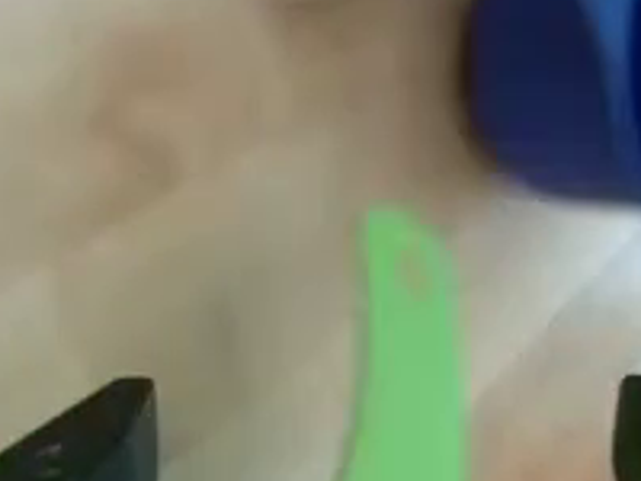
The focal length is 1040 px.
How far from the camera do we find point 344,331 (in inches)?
9.16

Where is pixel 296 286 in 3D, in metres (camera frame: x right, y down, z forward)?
(-0.005, 0.010, 0.219)

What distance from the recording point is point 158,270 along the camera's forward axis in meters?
0.190

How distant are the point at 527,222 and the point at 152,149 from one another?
13.6 centimetres

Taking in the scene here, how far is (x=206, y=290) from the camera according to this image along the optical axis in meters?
0.200

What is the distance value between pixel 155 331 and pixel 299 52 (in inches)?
2.54

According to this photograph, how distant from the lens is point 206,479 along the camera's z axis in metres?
0.205

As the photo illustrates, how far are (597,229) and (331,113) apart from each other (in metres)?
0.134

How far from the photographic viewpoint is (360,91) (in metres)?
0.229

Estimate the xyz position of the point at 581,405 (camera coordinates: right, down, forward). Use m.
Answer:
(0.082, 0.052, 0.328)

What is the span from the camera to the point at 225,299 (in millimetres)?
204

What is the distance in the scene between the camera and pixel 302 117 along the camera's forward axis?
0.215 m

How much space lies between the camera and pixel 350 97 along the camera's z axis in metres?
0.226

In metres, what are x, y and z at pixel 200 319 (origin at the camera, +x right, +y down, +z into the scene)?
(-0.023, 0.015, 0.199)

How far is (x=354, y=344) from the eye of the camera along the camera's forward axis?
23.6cm
